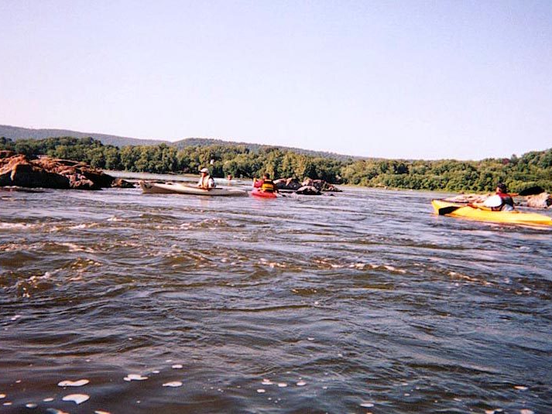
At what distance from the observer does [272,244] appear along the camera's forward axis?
10345mm

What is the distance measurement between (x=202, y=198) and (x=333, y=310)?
22950 millimetres

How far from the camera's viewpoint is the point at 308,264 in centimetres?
819

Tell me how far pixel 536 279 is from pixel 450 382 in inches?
215

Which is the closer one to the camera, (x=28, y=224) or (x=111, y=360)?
(x=111, y=360)

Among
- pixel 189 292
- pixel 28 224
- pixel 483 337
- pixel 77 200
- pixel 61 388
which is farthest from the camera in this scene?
pixel 77 200

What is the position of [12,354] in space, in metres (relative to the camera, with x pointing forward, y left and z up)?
(3.62, 1.95, -1.09)

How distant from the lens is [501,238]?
1435 centimetres

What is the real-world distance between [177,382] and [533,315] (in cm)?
448

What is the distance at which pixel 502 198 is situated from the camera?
20019 mm

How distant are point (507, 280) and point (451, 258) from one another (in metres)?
2.09

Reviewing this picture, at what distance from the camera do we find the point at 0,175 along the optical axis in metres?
24.4

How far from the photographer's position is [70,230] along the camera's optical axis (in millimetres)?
10791

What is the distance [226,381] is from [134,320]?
64.4 inches

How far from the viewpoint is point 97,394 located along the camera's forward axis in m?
2.98

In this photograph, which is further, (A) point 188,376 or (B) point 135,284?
(B) point 135,284

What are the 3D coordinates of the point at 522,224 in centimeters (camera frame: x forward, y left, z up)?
(1961, -1024, -74)

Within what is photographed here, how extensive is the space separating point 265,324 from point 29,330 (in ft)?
6.81

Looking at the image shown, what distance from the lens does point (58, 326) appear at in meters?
4.32

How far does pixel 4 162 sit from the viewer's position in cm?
2567

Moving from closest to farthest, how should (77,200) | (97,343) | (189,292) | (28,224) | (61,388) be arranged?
(61,388) → (97,343) → (189,292) → (28,224) → (77,200)

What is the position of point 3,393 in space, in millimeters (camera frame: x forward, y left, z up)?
(2932, 1630, -1118)

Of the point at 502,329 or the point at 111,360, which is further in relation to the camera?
the point at 502,329
